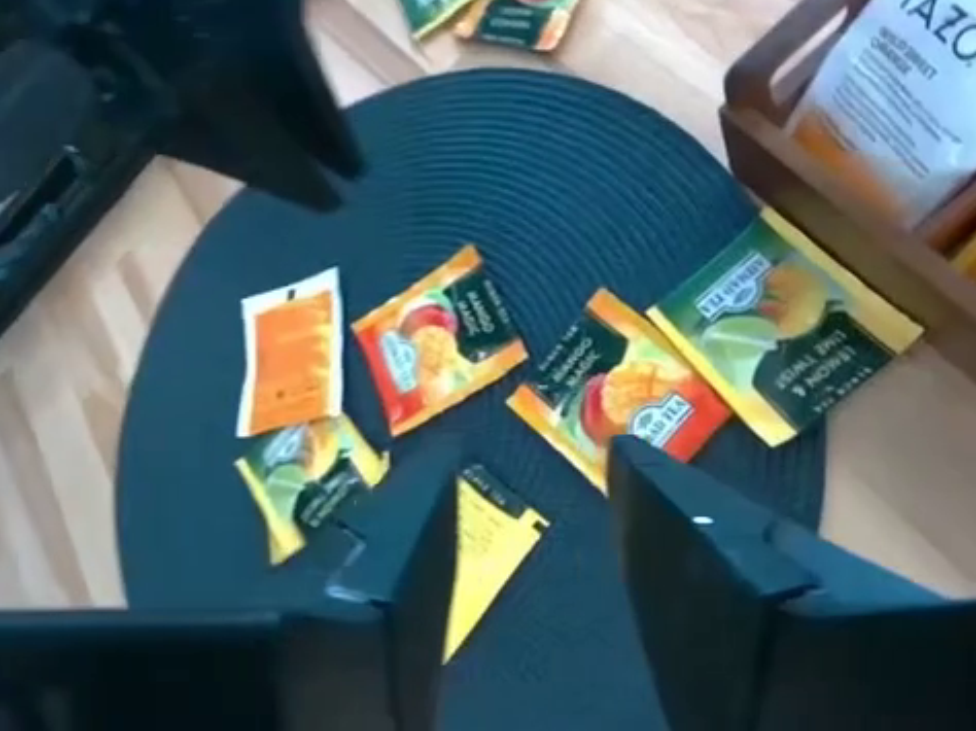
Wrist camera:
Q1. In a mirrored, selfie-style preview of this shot, which way from the printed fruit label at (x=777, y=322) is the yellow packet at (x=309, y=466): right or left?
A: left B: right
A1. B: right

Q2. Cropping in from just one edge, from which edge, top or bottom, would the printed fruit label at (x=777, y=322) survive longer than the yellow packet at (x=309, y=466)?
A: bottom B: top
A2. A: bottom

Q3. Suppose the frame were flipped horizontally; would the yellow packet at (x=309, y=466) then be leftward of the printed fruit label at (x=777, y=322)?
A: no B: yes
A3. A: no

